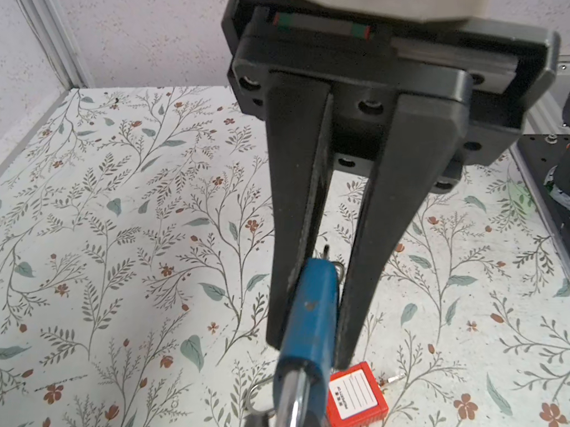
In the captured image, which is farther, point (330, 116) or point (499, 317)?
point (499, 317)

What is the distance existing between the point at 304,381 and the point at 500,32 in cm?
10.6

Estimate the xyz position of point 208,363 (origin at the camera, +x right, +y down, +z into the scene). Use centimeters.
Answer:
(-7.0, 12.7, 33.4)

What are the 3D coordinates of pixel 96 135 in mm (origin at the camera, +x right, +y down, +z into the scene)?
(-294, -113, 581)

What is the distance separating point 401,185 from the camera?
0.11 meters

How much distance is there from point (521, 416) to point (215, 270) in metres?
0.30

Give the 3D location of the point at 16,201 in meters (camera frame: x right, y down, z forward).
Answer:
(-0.358, -0.015, 0.495)

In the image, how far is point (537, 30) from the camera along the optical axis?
109 millimetres

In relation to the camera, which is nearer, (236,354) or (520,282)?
(236,354)

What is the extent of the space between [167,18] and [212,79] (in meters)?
0.12

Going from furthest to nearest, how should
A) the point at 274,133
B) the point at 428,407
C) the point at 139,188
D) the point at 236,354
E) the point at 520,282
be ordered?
the point at 139,188 → the point at 520,282 → the point at 236,354 → the point at 428,407 → the point at 274,133

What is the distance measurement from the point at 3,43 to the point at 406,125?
28.59 inches

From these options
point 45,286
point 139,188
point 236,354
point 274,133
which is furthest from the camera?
point 139,188

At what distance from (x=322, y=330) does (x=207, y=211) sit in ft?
1.22

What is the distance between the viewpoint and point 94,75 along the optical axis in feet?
2.41

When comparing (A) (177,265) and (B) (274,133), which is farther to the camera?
(A) (177,265)

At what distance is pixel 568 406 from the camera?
11.49 inches

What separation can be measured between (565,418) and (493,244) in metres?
0.16

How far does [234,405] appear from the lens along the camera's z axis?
309 millimetres

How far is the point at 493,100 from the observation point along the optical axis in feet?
0.42

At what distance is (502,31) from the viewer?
0.358 feet

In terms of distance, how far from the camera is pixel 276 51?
11.6 centimetres

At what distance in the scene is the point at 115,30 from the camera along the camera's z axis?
672 millimetres
